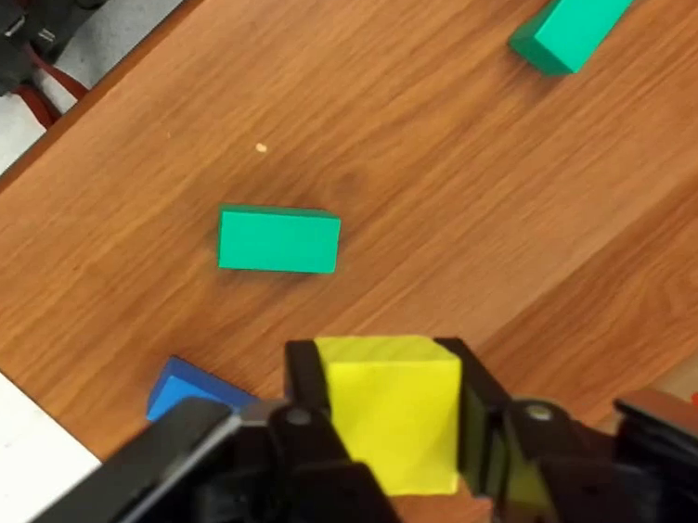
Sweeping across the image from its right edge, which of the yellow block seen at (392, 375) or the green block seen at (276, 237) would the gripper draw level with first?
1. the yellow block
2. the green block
1
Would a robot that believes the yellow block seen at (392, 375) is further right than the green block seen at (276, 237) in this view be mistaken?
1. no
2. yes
1
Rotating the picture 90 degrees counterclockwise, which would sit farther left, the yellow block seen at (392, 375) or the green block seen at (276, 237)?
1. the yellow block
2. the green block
2
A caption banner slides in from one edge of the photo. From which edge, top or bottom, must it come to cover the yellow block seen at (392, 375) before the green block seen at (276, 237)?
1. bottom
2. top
1
